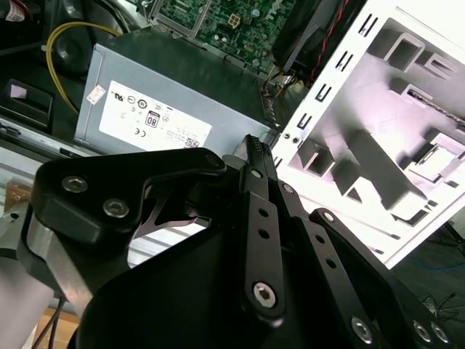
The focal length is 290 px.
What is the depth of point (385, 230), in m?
0.48
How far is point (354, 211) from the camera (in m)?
0.46
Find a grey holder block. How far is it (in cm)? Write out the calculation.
Position in the image: (399, 49)
Edges: (388, 62), (406, 32)
Span in the image = sqrt((406 - 388)^2 + (62 - 32)^2) = 35 px
Physical span ≈ 3.8 cm
Depth = focal length * physical span / span in the image = 290 * 3.8 / 35 = 31.5 cm
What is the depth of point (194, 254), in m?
0.08
